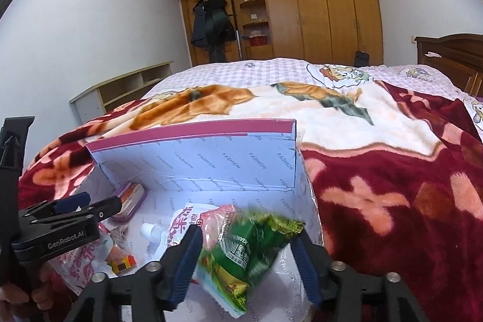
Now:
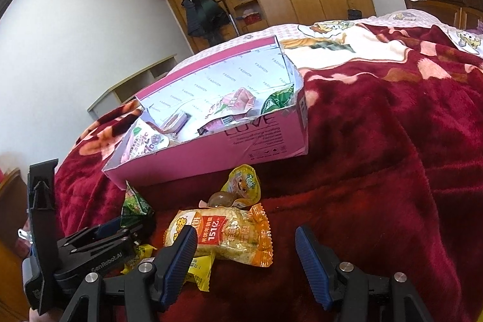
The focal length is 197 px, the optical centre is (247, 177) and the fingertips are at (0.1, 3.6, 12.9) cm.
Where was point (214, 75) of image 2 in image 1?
[185, 153]
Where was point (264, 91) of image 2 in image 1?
[253, 189]
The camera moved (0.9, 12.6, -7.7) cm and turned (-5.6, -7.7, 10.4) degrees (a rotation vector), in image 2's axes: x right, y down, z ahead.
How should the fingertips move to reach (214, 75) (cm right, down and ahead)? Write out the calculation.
Match in image 1: (185, 153)
Lens distortion: too large to triangulate
Depth by eye: about 27.7 cm
Right of the camera: about -5.2 cm
Down from the camera: about -16.1 cm
Offset = (right, down, depth) - fingertips = (-5.2, -16.1, 27.7) - (0.1, 3.6, 12.9) = (-5.3, -19.7, 14.8) cm
Is that point where the fingertips would close? no
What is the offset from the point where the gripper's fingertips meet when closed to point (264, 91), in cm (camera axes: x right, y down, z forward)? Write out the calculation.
Match in image 1: (253, 189)
Lens distortion: too large to triangulate
Depth by eye: about 29.4 cm
Right of the camera: about 2.7 cm
Down from the camera: about -13.7 cm
Offset = (right, down, depth) - fingertips = (2.7, -13.7, 29.4) - (0.1, 3.6, 12.9) = (2.6, -17.3, 16.5) cm
Is that point where the fingertips would close? no
